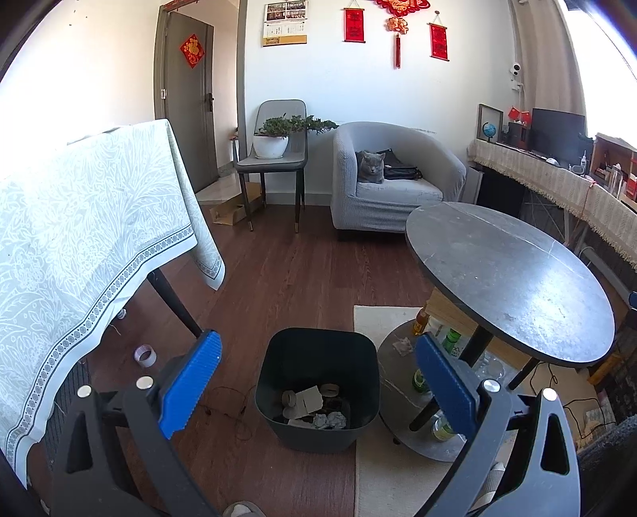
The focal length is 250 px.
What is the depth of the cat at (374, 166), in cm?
119.4
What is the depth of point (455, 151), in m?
1.516
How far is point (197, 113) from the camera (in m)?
2.005
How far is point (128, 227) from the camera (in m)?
0.336
